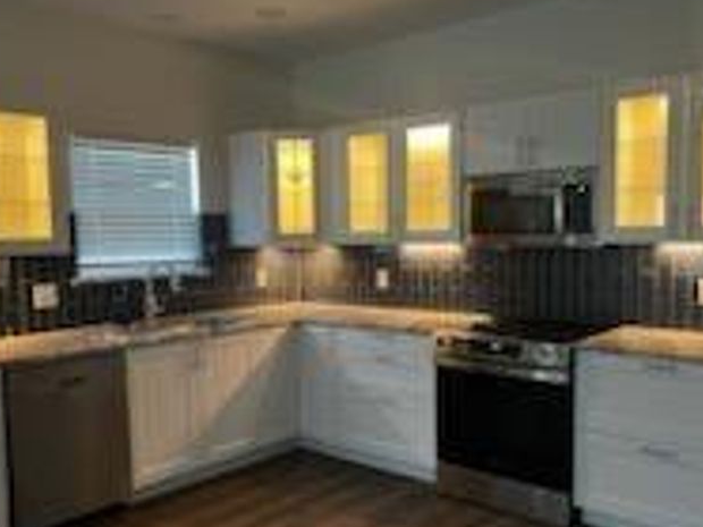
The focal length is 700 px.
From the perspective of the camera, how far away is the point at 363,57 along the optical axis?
5.00 meters

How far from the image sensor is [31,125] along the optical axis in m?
3.69

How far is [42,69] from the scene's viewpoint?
3.97 m

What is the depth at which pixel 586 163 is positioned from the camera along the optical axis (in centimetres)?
360

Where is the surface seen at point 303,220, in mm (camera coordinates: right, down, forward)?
(-336, -298, 4878)

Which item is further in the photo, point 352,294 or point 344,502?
point 352,294

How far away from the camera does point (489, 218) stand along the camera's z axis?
4.01m

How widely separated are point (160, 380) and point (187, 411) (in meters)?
0.27

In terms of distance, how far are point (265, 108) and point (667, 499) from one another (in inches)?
146

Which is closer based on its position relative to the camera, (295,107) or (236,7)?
(236,7)

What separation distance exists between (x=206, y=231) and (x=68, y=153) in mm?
1083

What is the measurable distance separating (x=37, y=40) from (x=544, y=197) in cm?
293

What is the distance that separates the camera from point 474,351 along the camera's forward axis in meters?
3.72

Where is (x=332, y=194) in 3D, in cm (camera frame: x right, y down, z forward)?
(-13, -47, 477)

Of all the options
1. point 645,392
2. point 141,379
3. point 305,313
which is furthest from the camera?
point 305,313

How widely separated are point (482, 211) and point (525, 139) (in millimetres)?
470

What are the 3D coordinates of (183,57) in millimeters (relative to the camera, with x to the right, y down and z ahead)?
(-1121, -1370, 4699)

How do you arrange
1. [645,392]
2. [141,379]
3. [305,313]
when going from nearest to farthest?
[645,392], [141,379], [305,313]

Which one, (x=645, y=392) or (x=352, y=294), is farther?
(x=352, y=294)

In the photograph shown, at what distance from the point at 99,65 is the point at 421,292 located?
8.12 ft

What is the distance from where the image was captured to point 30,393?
3261 millimetres

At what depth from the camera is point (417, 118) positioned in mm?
4308

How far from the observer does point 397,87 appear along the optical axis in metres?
4.82
